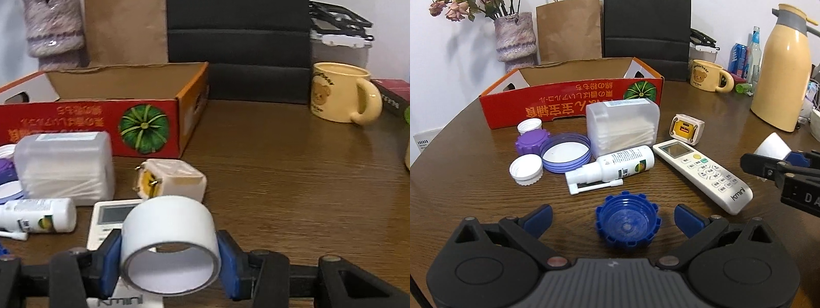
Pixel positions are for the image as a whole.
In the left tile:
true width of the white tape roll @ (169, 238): 37 mm
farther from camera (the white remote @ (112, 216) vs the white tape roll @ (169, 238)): the white remote
